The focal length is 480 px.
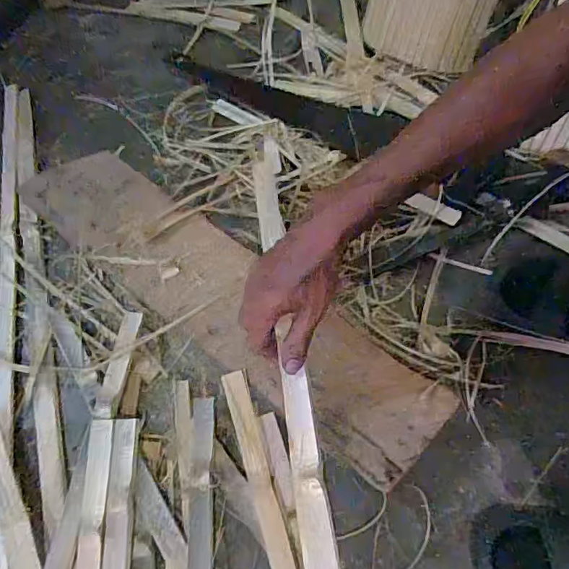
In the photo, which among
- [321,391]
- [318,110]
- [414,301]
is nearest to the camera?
[321,391]

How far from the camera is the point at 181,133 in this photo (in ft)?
2.270

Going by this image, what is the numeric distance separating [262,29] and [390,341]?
22.83 inches

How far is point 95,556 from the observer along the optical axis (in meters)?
0.436

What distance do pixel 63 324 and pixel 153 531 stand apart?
9.64 inches

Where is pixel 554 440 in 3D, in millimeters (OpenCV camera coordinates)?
(268, 155, 474)

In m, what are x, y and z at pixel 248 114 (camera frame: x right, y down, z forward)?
(-0.052, -0.246, 0.694)

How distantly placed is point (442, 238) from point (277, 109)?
0.963 ft

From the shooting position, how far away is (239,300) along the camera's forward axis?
521 mm

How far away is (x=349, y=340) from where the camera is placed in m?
0.510

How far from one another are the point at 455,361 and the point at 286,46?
22.24 inches

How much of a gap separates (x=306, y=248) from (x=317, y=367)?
0.522 feet

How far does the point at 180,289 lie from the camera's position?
1.725 feet

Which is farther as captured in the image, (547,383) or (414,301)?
(414,301)

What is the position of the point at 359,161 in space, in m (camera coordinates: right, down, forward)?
(0.100, -0.162, 0.633)

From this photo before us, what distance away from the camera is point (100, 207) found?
580 mm

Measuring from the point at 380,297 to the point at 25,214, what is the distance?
467mm

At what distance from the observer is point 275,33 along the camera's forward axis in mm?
788

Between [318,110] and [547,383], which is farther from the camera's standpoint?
[318,110]

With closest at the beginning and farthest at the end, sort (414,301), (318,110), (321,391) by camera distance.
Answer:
1. (321,391)
2. (414,301)
3. (318,110)

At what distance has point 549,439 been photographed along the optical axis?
476 millimetres

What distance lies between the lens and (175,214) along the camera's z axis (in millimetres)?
567

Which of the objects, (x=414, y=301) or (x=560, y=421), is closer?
(x=560, y=421)
